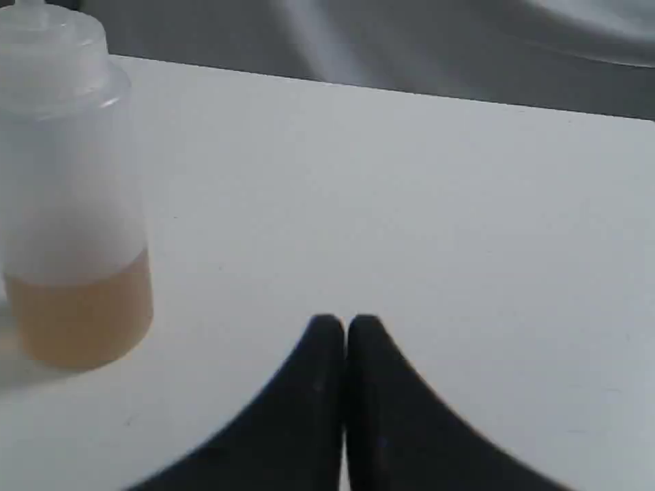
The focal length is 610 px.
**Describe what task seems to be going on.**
The gripper may be about to reach for the squeeze bottle, but it isn't holding anything yet, so the task isn't certain.

**Does the bottle at column 55, row 184 appear closer to the camera than point column 25, row 334 in this picture?**
Yes

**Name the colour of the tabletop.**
White or pale grey.

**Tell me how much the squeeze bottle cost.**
I can't tell the bottle's price from this photo.

**Would you say point column 254, row 173 sits under 0.4 m away from the camera?**
No

**Tell me how far it is between the bottle at column 55, row 184 and point column 69, row 330. Measure in metres.**
0.083 m

**I want to know how far point column 126, row 397 is from the camera. Measure in metres.**
0.309 m

